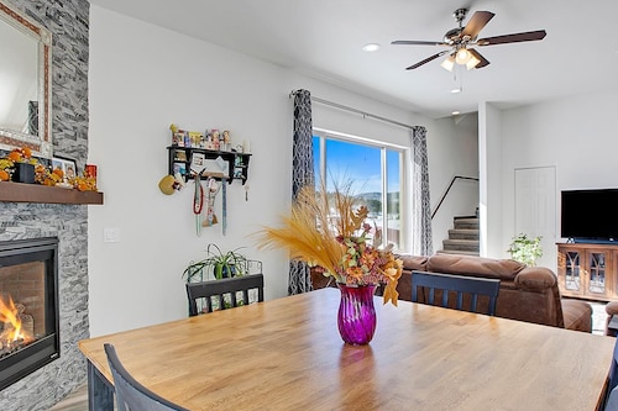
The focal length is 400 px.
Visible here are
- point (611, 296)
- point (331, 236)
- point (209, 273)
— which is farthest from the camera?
point (611, 296)

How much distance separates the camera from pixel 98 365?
1.23 meters

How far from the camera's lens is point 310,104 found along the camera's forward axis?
455 centimetres

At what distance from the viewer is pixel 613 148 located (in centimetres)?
559

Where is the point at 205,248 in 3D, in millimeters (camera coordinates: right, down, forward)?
(-969, 408, 3698)

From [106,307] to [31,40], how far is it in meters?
1.90

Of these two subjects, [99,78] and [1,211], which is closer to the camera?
[1,211]

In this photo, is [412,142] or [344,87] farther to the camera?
[412,142]

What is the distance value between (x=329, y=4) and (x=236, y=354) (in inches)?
106

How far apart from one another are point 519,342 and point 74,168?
2.85 meters

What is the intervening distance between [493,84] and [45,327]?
536 centimetres

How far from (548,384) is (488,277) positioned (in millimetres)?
1944

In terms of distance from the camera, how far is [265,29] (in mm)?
3465

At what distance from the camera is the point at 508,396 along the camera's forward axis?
1.05m

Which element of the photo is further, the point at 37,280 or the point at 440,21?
the point at 440,21

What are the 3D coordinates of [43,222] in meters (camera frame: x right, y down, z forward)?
(-1.69, 0.11, 2.50)

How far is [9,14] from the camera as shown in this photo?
2291mm

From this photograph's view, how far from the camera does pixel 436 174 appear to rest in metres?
7.02

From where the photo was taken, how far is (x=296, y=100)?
442 centimetres

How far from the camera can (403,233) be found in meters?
6.41

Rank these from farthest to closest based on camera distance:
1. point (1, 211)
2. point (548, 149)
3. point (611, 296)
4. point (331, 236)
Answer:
point (548, 149) > point (611, 296) > point (1, 211) > point (331, 236)

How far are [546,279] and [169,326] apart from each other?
2.47 m

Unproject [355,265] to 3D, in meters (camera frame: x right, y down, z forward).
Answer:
(0.16, 0.21, 1.40)
